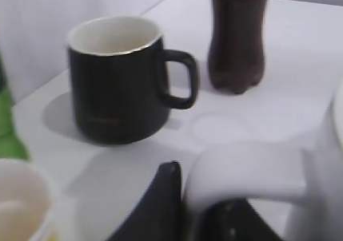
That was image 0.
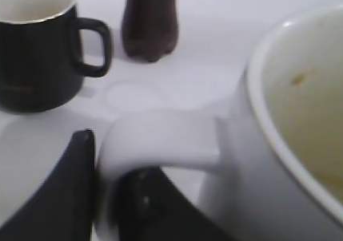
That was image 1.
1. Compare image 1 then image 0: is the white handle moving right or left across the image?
right
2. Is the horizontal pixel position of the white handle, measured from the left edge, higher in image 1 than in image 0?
no
